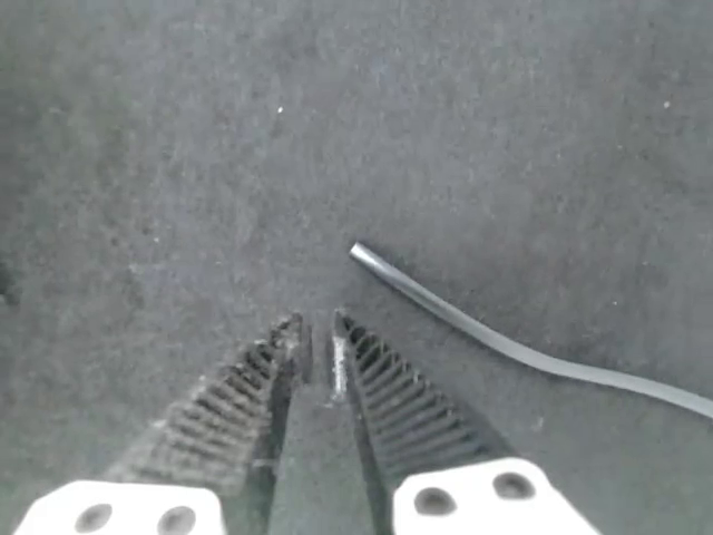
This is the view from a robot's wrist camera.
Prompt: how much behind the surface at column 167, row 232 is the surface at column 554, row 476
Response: 0.9 inches.

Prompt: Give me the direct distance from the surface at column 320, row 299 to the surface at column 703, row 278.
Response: 4.5 inches.

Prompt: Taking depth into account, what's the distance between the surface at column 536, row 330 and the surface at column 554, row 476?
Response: 1.9 inches.

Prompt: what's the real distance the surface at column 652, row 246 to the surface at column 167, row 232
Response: 5.4 inches.

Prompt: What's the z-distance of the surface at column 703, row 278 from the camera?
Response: 5.9 inches.

